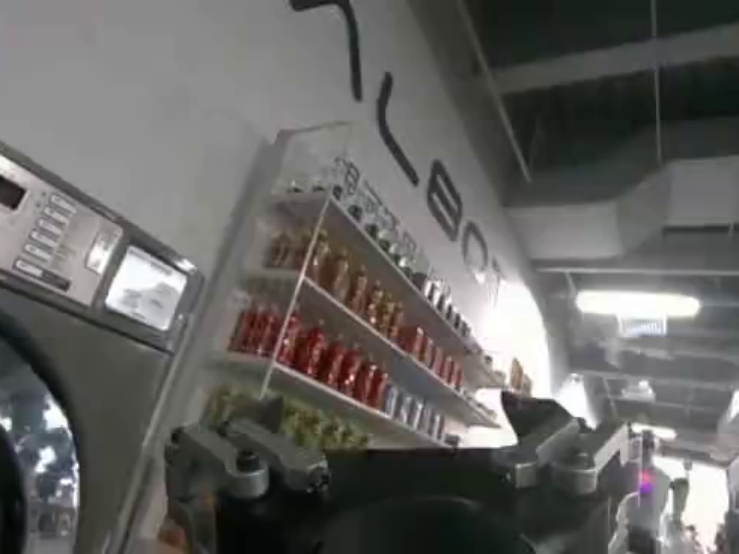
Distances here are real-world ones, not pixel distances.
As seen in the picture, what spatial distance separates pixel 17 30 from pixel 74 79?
154 millimetres

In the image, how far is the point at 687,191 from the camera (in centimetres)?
440.0

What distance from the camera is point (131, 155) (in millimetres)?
1478

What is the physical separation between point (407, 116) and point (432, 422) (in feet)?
6.064

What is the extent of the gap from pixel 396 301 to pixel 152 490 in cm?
128.1

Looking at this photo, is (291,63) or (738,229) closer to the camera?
(291,63)

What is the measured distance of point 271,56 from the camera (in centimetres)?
200.0

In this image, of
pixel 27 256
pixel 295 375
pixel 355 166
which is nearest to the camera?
pixel 27 256

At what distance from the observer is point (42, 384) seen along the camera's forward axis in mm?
537

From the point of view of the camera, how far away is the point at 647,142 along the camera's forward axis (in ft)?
14.002

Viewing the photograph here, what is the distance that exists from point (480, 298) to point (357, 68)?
7.772 feet

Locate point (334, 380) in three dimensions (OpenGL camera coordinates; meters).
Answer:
(-0.137, -0.406, -1.962)

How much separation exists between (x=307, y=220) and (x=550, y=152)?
3.576 m

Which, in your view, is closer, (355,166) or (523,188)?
(355,166)

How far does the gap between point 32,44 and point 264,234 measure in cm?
87.1

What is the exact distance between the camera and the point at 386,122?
9.217 feet

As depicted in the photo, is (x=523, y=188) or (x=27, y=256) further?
(x=523, y=188)

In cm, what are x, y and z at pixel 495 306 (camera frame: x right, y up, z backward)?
(116.3, -27.1, -458.5)

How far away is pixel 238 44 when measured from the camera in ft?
6.051

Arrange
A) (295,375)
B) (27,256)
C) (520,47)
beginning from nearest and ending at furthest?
(27,256), (295,375), (520,47)

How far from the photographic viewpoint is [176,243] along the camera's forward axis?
1623 millimetres

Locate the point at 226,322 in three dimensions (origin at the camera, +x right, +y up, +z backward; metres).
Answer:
(-0.504, -0.162, -1.758)

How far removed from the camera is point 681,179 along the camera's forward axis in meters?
4.291
